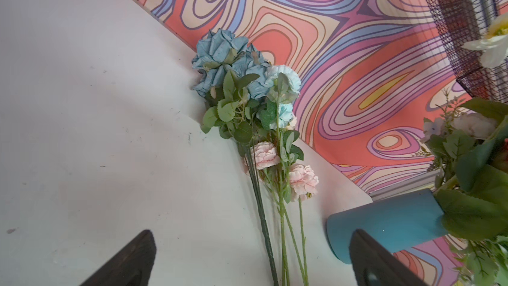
**Question:** Would you need to slide right to line up with the blue vase at (401, 220)?
**Answer:** Yes.

**Question:** Along the approach direction, how far is the green leaf at (475, 220) past the fingertips?
**Answer:** 14.2 centimetres.

**Question:** The blue vase at (401, 220) — how far ahead of the fingertips along the approach axis?
**Answer:** 19.4 centimetres.

